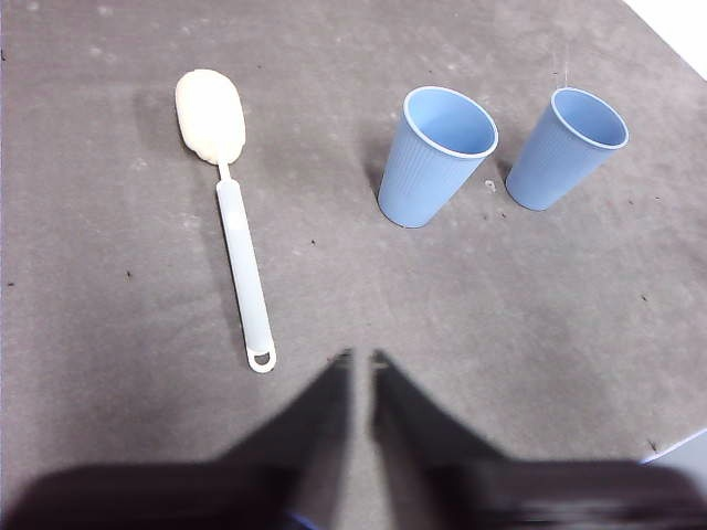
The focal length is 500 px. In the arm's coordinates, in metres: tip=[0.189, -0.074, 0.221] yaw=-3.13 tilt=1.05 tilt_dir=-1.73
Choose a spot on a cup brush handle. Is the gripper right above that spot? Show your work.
Cup brush handle: pixel (246, 278)
Where the gripper would land: (261, 529)
Gap right in the picture: about -0.032 m
Gap up in the picture: about 0.158 m
Picture right, in the arm's axes = (cos(yaw), sin(yaw)) = (cos(-3.13), sin(-3.13)) = (-1.000, -0.012)
Picture up, in the arm's axes = (-sin(yaw), cos(yaw)) = (0.012, -1.000)
Move = gap right * picture right + gap up * picture up = -0.032 * (-1.000, -0.012) + 0.158 * (0.012, -1.000) = (0.034, -0.158) m
Goal = tip + move = (0.189, -0.074) + (0.034, -0.158) = (0.223, -0.232) m
Length of the move = sqrt(0.034^2 + (-0.158)^2) = 0.162 m
Lined up (within 0.02 m)? 0.162 >= 0.02, so no
